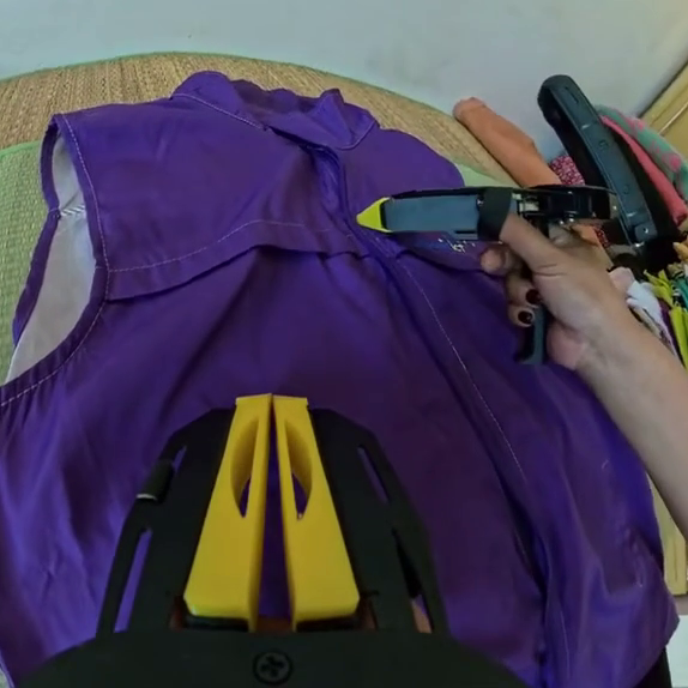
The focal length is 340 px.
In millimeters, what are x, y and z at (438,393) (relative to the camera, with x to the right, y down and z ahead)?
(76, 37, 264)

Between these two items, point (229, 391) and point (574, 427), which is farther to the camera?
point (574, 427)

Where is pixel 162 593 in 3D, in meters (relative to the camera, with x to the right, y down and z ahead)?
(-0.035, 0.050, 0.048)

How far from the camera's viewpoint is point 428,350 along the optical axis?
0.281m

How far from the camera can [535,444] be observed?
0.282 meters

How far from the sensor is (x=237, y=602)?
5.1 cm

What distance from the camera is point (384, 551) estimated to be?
67 millimetres

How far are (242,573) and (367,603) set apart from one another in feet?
0.091

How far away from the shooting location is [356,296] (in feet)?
0.871

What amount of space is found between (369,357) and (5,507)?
0.250 m

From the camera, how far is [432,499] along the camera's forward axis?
21.4cm

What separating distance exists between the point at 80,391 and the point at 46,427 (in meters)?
0.028

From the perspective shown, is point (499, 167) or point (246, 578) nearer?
point (246, 578)

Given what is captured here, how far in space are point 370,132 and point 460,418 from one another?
15.40 inches

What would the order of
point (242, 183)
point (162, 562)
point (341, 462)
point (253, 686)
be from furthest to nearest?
point (242, 183) > point (341, 462) > point (162, 562) > point (253, 686)

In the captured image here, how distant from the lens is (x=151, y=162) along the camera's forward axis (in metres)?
0.240

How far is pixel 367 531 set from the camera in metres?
0.072

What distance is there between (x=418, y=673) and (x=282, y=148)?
1.223 feet

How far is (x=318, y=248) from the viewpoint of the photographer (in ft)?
0.877

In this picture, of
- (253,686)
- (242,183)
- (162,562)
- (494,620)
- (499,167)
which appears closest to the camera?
(253,686)

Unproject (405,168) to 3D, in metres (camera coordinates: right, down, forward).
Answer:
(0.088, -0.232, 0.424)

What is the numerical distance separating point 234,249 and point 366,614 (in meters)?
0.227

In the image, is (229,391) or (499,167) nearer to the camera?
(229,391)
